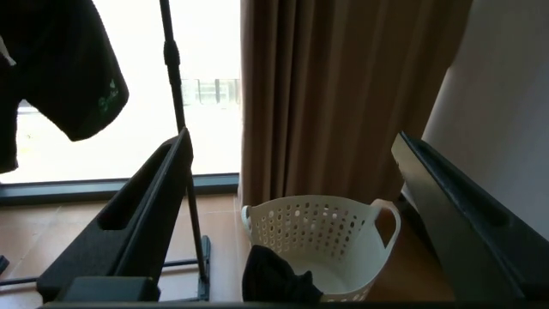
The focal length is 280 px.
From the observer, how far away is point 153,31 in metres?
1.053

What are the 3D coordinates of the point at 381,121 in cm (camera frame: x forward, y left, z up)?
(115.3, -44.8, 13.7)

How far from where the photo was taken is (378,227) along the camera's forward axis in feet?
2.912

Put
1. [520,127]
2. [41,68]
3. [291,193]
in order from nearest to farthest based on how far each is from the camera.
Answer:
[41,68], [520,127], [291,193]

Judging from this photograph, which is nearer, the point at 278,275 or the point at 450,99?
the point at 278,275

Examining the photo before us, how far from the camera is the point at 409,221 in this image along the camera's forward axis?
126.9 centimetres

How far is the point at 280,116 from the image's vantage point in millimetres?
1010

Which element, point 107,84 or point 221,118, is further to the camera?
point 221,118

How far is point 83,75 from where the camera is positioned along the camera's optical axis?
2.110ft

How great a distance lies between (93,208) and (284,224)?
90.3cm

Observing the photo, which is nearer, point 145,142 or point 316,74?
point 316,74

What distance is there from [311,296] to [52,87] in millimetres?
751

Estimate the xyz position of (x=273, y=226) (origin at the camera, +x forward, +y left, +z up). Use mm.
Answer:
(927, 0, -239)

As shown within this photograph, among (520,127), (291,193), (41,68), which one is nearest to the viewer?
(41,68)

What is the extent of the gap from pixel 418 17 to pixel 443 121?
407 mm

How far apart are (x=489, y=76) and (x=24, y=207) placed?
192.0 cm

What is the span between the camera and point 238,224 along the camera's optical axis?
120.6 cm

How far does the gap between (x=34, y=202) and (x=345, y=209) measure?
1378 mm

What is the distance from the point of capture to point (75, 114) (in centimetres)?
66.5

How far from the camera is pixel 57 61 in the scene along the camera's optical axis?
0.606 meters

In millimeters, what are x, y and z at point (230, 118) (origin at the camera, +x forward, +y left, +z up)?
(1277, 197, 163)

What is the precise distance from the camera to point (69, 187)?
129.2 centimetres

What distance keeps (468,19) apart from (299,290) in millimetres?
1081
